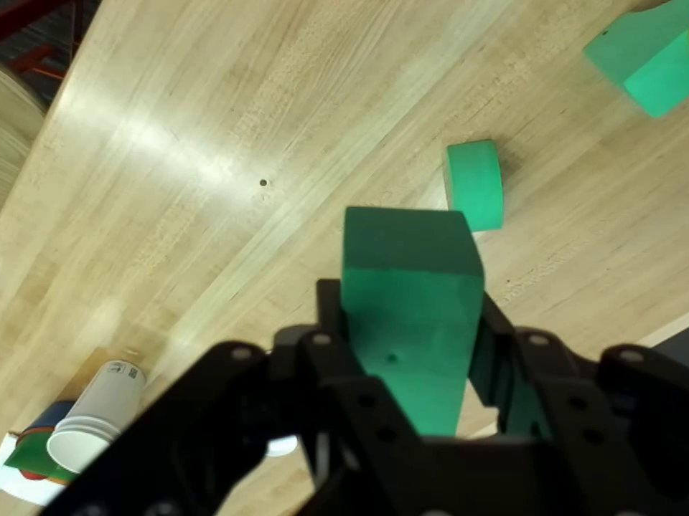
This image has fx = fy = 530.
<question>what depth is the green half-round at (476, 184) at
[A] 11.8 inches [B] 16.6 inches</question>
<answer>[B] 16.6 inches</answer>
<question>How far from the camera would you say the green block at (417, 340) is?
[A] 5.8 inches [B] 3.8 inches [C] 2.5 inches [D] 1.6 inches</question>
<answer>[A] 5.8 inches</answer>
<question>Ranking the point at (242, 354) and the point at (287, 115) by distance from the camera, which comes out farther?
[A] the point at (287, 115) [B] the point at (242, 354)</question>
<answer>[A] the point at (287, 115)</answer>
